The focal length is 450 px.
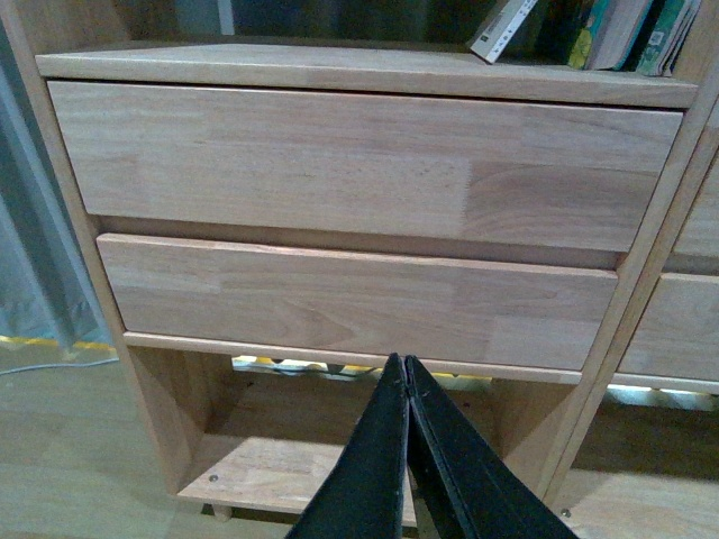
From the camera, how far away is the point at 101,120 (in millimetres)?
408

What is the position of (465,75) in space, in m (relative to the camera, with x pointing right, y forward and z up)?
(0.086, 0.360, 0.162)

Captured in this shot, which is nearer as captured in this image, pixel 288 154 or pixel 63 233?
pixel 288 154

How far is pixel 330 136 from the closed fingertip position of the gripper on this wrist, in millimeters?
328

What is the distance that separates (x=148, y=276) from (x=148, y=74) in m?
0.215

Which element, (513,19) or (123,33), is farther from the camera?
(123,33)

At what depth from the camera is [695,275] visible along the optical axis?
448mm

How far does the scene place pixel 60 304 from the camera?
1.164 m

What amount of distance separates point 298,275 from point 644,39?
386 mm

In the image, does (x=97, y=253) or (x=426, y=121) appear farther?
(x=97, y=253)

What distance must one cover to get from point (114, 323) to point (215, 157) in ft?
0.882

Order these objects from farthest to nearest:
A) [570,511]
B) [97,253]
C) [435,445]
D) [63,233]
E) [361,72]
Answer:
[63,233]
[570,511]
[97,253]
[361,72]
[435,445]

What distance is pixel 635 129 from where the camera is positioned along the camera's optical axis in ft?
1.208

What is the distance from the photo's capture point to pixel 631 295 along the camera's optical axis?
45.7 cm

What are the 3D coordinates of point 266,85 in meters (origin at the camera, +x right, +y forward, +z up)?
(-0.078, 0.379, 0.161)

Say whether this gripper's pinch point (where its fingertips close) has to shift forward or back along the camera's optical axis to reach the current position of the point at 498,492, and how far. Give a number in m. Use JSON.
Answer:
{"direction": "back", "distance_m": 0.040}

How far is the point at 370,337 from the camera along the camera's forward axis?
1.678 feet

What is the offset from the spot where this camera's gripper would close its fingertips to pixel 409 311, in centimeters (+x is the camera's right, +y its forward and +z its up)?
(4.6, 38.5, -1.7)

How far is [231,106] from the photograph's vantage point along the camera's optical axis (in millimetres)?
388

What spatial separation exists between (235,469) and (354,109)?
66.3 centimetres

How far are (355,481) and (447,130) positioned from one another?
361 millimetres

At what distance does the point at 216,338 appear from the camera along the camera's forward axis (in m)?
0.537

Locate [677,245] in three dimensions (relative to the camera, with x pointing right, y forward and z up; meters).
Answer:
(0.305, 0.425, 0.029)

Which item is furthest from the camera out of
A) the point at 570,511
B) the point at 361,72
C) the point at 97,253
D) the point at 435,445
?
the point at 570,511

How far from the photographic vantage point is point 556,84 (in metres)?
0.357

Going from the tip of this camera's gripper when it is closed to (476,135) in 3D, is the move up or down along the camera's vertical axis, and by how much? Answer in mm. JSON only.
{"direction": "up", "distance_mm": 141}

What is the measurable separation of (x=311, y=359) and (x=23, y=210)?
87.9cm
